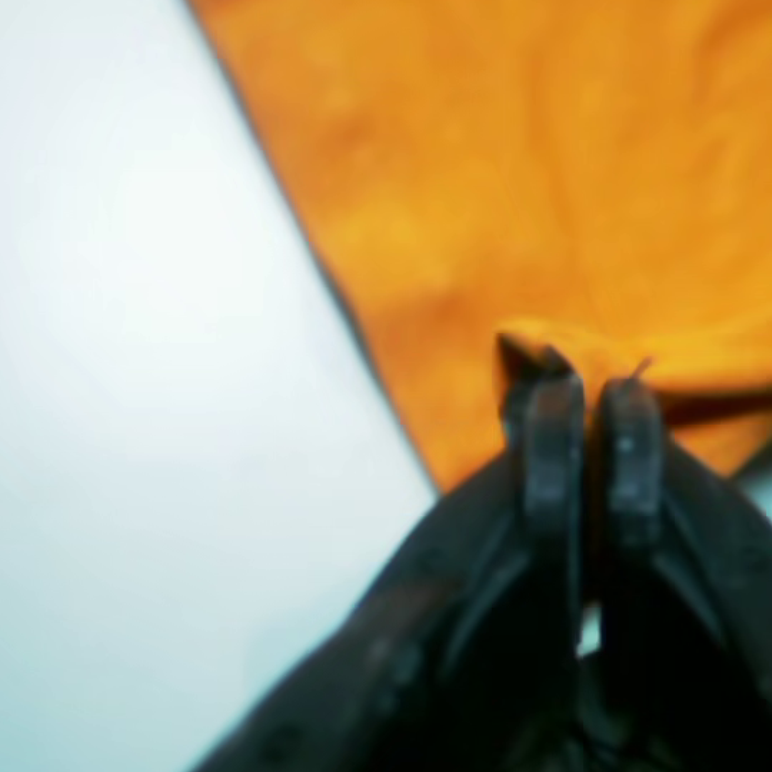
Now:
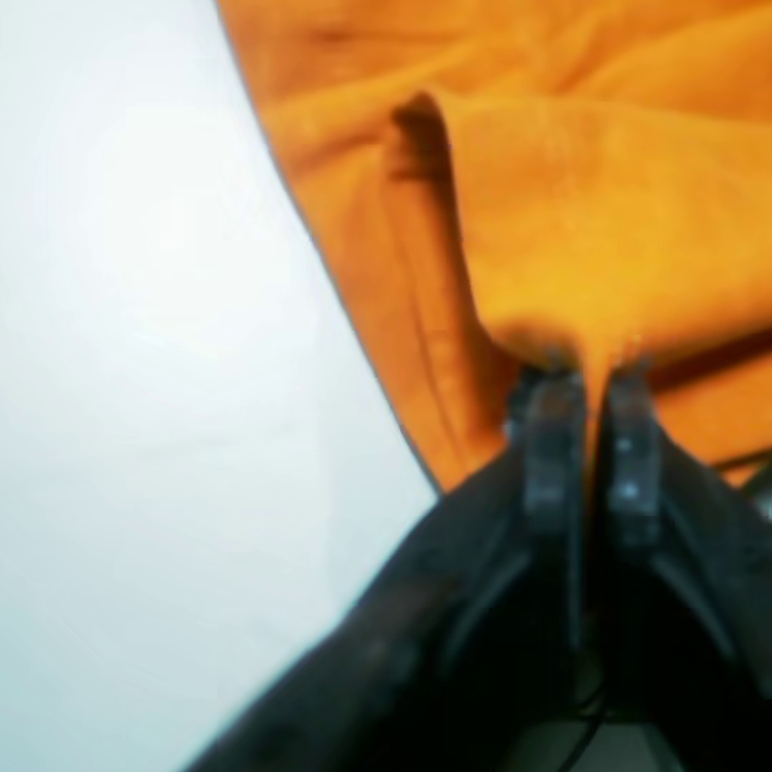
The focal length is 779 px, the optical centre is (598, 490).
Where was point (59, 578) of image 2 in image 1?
[135, 567]
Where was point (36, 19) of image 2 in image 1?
[171, 67]
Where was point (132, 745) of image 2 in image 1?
[187, 731]
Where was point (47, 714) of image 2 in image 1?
[111, 695]
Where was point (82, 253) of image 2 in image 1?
[188, 274]
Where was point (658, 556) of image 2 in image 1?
on the gripper
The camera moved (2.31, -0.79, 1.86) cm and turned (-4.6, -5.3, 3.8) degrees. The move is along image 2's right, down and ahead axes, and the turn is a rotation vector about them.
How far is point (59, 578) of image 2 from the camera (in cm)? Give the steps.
Match in image 1: (135, 567)
Lens distortion: small
Without the rotation = (135, 567) rotated by (4.6, 5.3, -3.8) degrees = (234, 529)
Shift in x = 234 − 59 = 175 px
Pixels from centre = 234 − 598 = -364 px
Depth = (focal length × move right − pixels from centre × move ahead) / shift = (779 × 2.31 − (-364) × 1.86) / 175 = (1799.49 − (-677.04)) / 175 = 2476.53 / 175 = 14.2 cm
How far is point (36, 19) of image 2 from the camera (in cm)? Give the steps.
Match in image 1: (171, 67)
Lens distortion: too large to triangulate
Depth by eye ≈ 13.8 cm
